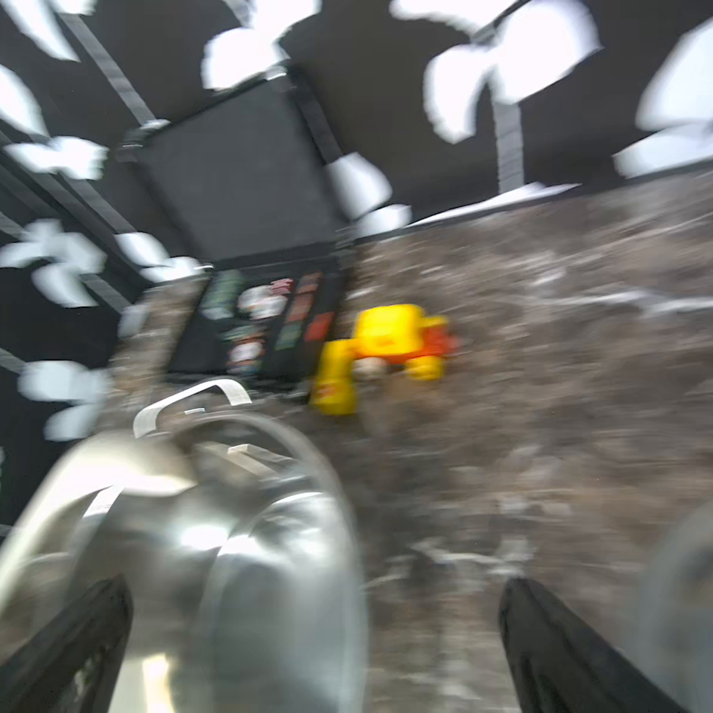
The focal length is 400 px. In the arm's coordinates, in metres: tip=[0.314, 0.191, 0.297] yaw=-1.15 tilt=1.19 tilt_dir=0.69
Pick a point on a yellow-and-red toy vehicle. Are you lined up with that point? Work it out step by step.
Yellow-and-red toy vehicle: pixel (400, 337)
Spot straight below the gripper: (532, 660)
Gap right in the picture: about -0.037 m
Gap up in the picture: about 0.250 m
Picture right, in the arm's axes = (cos(yaw), sin(yaw)) = (cos(-1.15), sin(-1.15)) = (0.408, -0.913)
Picture up, in the arm's axes = (-sin(yaw), cos(yaw)) = (0.913, 0.408)
Move = gap right * picture right + gap up * picture up = -0.037 * (0.408, -0.913) + 0.250 * (0.913, 0.408) = (0.213, 0.136) m
New position = tip + move = (0.314, 0.191) + (0.213, 0.136) = (0.527, 0.327) m
Length of the move = sqrt(0.213^2 + 0.136^2) = 0.253 m
Lined up (within 0.02 m)? 0.253 >= 0.02, so no
